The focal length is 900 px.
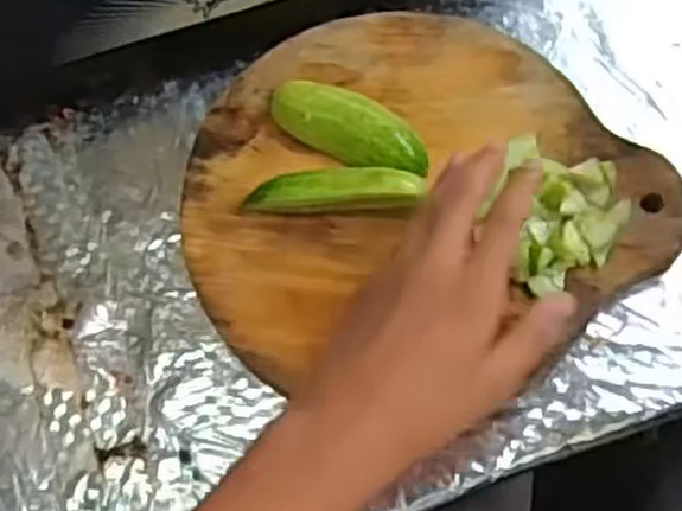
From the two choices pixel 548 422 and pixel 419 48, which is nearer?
pixel 548 422

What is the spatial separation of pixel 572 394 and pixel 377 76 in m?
0.212

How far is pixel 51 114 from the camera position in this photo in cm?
55.3

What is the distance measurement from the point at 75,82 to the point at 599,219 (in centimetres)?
32.2

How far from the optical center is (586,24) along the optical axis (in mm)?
562

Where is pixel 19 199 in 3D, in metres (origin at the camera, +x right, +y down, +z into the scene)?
(-0.188, -0.033, 0.534)

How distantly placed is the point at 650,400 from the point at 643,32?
239 millimetres

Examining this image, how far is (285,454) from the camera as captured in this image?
380 mm

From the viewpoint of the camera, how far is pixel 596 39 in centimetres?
55.7

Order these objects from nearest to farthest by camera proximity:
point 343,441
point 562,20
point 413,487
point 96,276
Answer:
point 343,441 < point 413,487 < point 96,276 < point 562,20

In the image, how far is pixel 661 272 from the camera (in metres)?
0.478

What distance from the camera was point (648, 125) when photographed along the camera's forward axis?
0.532 m

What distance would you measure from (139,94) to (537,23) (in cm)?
25.5

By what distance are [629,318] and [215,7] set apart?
294mm

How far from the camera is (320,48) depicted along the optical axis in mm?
541

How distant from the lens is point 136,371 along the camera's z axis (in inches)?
19.06

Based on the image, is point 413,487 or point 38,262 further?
point 38,262

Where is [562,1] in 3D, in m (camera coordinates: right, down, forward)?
(0.144, -0.164, 0.569)

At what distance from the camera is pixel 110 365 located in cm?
48.6

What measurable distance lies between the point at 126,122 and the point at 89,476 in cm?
21.0

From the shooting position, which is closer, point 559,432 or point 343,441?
point 343,441

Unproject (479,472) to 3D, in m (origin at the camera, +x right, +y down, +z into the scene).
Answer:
(0.069, 0.107, 0.450)

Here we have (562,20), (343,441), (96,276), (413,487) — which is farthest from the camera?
(562,20)
